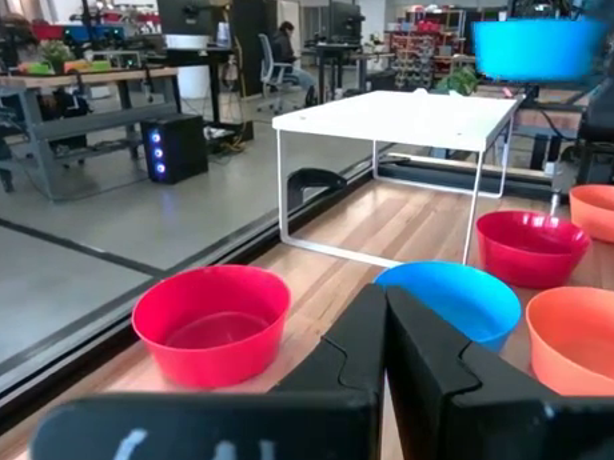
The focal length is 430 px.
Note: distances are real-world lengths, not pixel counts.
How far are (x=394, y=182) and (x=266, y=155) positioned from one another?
3.204 m

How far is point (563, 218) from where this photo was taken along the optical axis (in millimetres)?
593

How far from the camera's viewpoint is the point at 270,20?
4.047m

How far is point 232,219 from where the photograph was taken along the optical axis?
103.91 inches

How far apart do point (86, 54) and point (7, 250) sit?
4.363 feet

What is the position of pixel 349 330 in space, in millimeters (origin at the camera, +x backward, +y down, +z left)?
(-78, 18, -8)

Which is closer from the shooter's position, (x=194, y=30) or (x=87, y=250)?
(x=87, y=250)

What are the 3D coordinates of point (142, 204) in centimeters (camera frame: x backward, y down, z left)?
(-288.2, -16.2, 104.4)

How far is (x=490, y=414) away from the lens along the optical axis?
4.7 cm

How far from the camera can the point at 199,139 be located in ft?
10.964

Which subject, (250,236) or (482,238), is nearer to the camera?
(482,238)

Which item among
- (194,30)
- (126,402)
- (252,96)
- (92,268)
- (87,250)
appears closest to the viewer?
(126,402)

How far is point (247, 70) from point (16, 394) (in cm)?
408.2

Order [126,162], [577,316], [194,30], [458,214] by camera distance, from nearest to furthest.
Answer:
[577,316]
[458,214]
[194,30]
[126,162]

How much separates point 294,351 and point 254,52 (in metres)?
4.090

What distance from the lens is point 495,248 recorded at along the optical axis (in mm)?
417

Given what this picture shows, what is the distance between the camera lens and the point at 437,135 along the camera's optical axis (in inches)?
15.47

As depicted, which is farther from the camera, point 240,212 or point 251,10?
point 251,10

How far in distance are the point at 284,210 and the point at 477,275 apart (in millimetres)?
250

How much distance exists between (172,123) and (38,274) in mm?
1397

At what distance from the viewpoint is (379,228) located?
0.567 metres

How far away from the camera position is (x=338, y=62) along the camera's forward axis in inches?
152.63

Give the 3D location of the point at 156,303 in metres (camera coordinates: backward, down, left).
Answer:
(-0.364, 0.060, 0.121)
